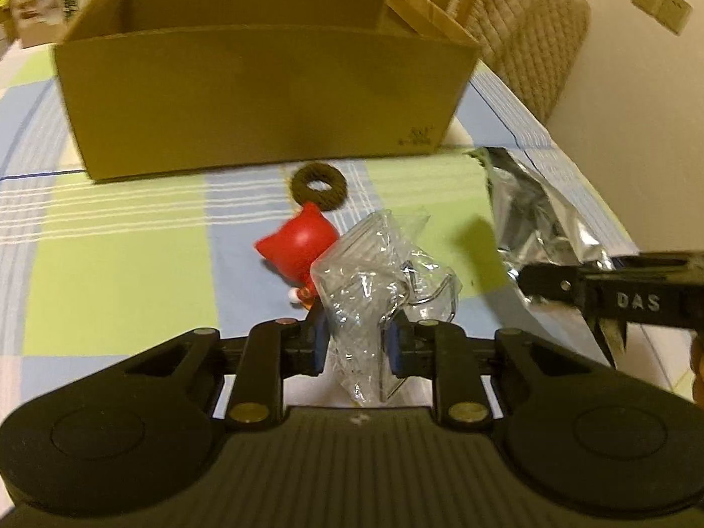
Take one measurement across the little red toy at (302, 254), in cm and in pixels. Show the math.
Real span ≈ 4.5 cm
Opposite edges: (281, 273), (335, 228)
Span in the image = √((335 - 281)² + (273 - 228)²) = 70 px
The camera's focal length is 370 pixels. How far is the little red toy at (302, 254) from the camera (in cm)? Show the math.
Distance = focal length · real span / span in the image = 370 · 4.5 / 70 = 23.8 cm
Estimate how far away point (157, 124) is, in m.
0.24
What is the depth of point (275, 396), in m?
0.07
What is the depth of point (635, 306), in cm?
12.3
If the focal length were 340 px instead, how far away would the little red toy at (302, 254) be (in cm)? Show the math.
Distance = focal length · real span / span in the image = 340 · 4.5 / 70 = 21.9 cm
